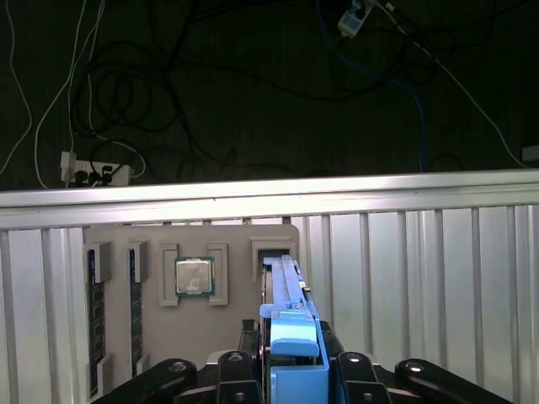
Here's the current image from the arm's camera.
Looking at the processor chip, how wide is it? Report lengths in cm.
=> 3.6 cm.
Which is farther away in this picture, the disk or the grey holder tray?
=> The grey holder tray.
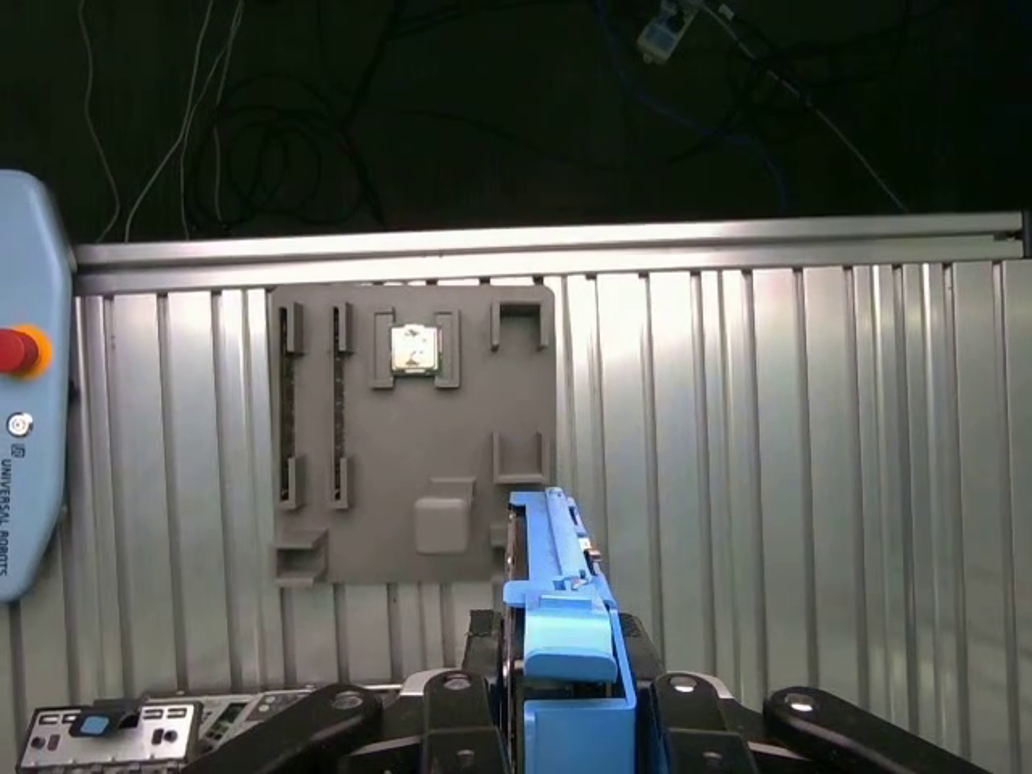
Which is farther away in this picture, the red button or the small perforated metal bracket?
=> The red button.
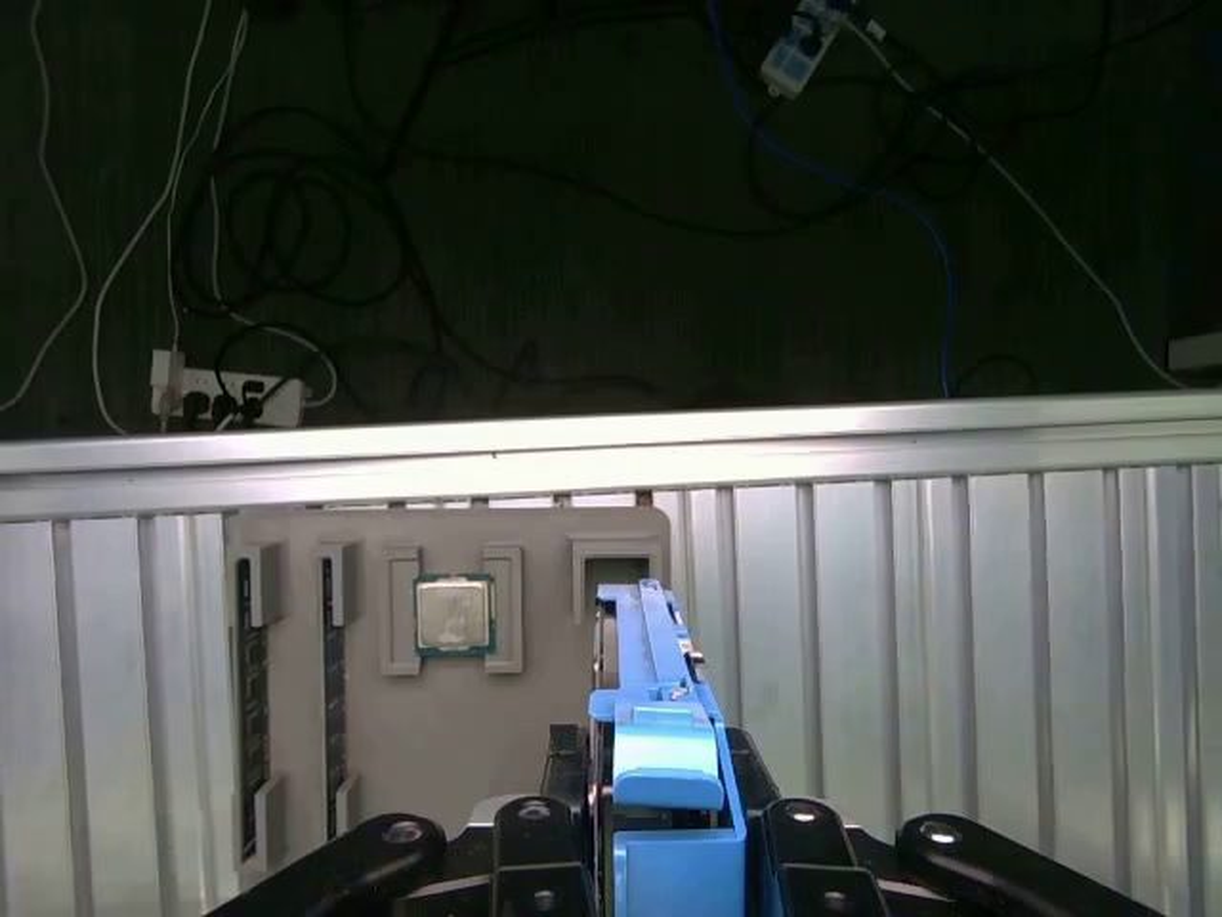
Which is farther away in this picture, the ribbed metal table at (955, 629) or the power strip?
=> The power strip.
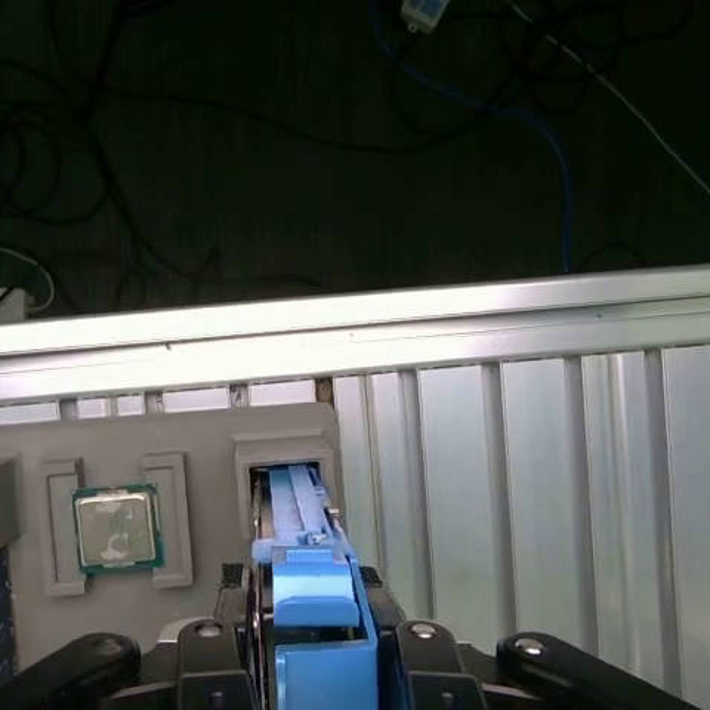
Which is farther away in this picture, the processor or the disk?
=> The processor.
